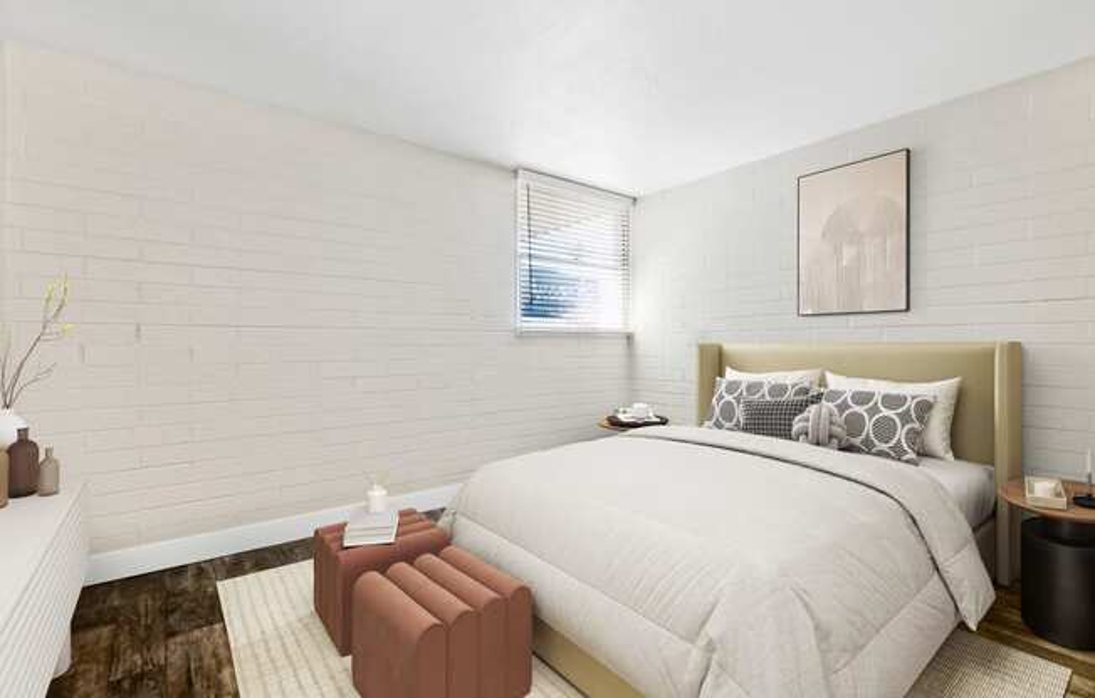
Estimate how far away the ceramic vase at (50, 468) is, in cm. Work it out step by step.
Endpoints: (50, 446), (47, 496)
Real size ≈ 18.7 cm
Size in the image = sqrt((50 - 47)^2 + (496 - 446)^2) = 50 px
Focal length ≈ 510 px
Depth = focal length * real size / size in the image = 510 * 18.7 / 50 = 190.7 cm
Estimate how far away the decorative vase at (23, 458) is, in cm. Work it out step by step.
Endpoints: (23, 427), (23, 497)
Real size ≈ 25.6 cm
Size in the image = 497 - 427 = 70 px
Depth = focal length * real size / size in the image = 510 * 25.6 / 70 = 186.5 cm
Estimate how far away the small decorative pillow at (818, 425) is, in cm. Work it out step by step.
Endpoints: (791, 426), (845, 426)
Real size ≈ 27.6 cm
Size in the image = 845 - 791 = 54 px
Depth = focal length * real size / size in the image = 510 * 27.6 / 54 = 260.7 cm
